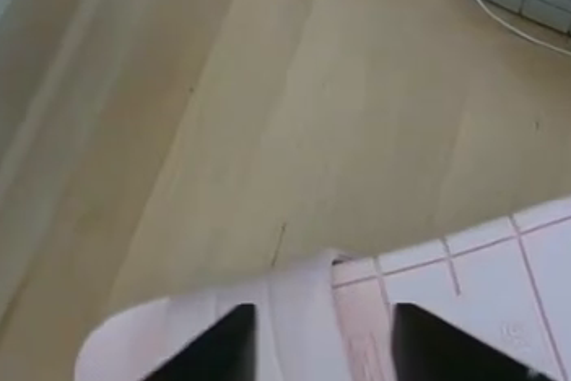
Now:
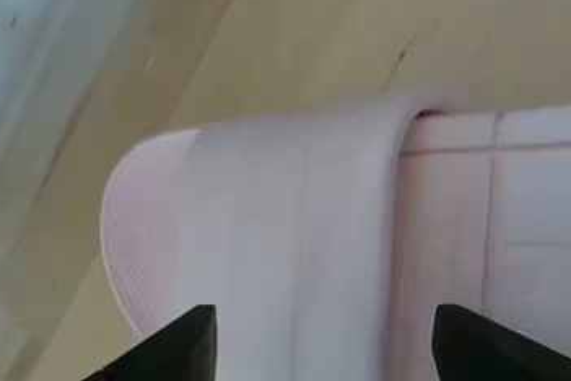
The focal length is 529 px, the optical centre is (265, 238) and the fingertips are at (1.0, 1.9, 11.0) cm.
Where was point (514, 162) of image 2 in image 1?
[390, 280]
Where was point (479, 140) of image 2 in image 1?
[369, 273]
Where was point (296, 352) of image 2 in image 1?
out of view
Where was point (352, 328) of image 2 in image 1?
out of view
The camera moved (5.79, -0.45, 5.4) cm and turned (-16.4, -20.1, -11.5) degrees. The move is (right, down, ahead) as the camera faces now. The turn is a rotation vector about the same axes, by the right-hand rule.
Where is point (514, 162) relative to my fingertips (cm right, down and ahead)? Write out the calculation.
In image 1: (390, 280)
Lens distortion: small
Corrected for the turn = (390, 280) rotated by (16.4, 20.1, 11.5) degrees = (620, 171)
Disparity in x = 620 - 514 = 106 px
Pixels from centre = 620 - 265 = 355 px
Depth = (focal length * move right - pixels from centre * move ahead) / disparity = (529 * 5.79 - 355 * 5.4) / 106 = (3062.91 - 1917) / 106 = 1145.91 / 106 = 10.8 cm
Right of the camera = (x - centre x) * depth / focal length = (514 - 265) * 10.8 / 529 = 5.1 cm
Down from the camera = (y - centre y) * depth / focal length = (162 - 238) * 10.8 / 529 = -1.6 cm
Offset = (right, down, depth) - fingertips = (5.1, -1.6, 10.8) - (1.0, 1.9, 11.0) = (4.1, -3.5, -0.2) cm
Between the fingers? no
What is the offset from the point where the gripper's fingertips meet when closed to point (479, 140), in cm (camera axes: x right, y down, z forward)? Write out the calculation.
In image 1: (369, 273)
Lens distortion: small
Corrected for the turn = (369, 273) rotated by (16.4, 20.1, 11.5) degrees = (595, 158)
Disparity in x = 595 - 479 = 116 px
Pixels from centre = 595 - 265 = 330 px
Depth = (focal length * move right - pixels from centre * move ahead) / disparity = (529 * 5.79 - 330 * 5.4) / 116 = (3062.91 - 1782) / 116 = 1280.91 / 116 = 11.0 cm
Right of the camera = (x - centre x) * depth / focal length = (479 - 265) * 11.0 / 529 = 4.4 cm
Down from the camera = (y - centre y) * depth / focal length = (140 - 238) * 11.0 / 529 = -2.0 cm
Offset = (right, down, depth) - fingertips = (4.4, -2.0, 11.0) - (1.0, 1.9, 11.0) = (3.4, -3.9, 0.0) cm
Between the fingers? no
